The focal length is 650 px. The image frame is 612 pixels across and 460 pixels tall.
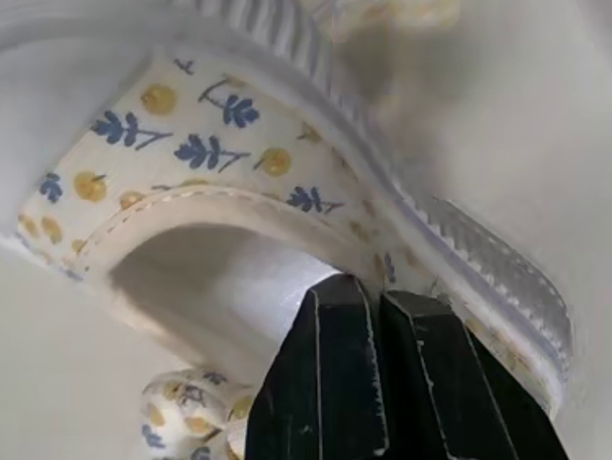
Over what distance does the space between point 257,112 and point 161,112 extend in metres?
0.016

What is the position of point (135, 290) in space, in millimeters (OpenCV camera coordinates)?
(-31, 11, 116)

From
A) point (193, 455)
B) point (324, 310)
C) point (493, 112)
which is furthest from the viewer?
point (493, 112)

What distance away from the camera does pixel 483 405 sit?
0.222ft

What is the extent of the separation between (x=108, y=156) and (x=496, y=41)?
0.712ft

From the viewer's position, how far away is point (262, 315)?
0.131 metres

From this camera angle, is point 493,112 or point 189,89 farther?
point 493,112

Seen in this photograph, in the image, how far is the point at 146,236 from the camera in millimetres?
106

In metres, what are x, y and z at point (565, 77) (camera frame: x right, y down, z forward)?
(0.116, -0.068, 0.288)

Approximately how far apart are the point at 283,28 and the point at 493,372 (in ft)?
0.239

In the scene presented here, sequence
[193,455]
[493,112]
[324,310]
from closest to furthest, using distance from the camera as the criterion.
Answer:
[324,310], [193,455], [493,112]

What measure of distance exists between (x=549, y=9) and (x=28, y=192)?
0.827 feet

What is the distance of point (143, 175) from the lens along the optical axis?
0.347ft

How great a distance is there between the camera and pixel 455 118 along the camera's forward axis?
0.272m

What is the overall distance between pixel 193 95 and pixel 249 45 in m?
0.014

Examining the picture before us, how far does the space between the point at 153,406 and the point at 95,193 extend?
0.044 metres

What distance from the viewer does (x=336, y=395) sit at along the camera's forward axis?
6.8 cm

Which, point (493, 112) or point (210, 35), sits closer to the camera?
point (210, 35)

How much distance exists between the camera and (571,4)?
291mm

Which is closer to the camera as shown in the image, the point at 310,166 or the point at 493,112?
the point at 310,166

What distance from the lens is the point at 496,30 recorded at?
0.915 feet

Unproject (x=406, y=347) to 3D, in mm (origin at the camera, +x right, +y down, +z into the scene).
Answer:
(12, 14, 77)

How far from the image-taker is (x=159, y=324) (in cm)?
12.3
